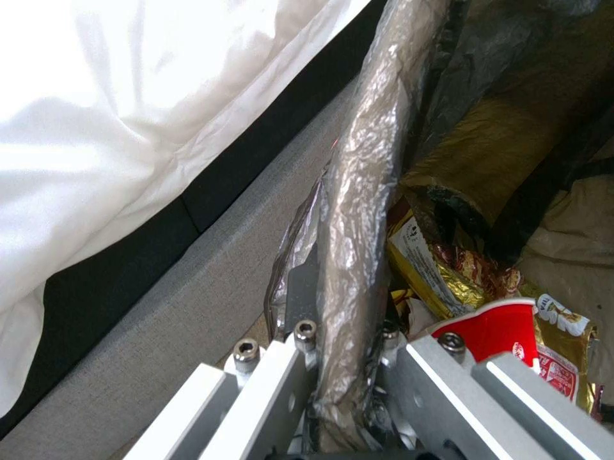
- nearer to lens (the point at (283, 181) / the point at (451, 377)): point at (451, 377)
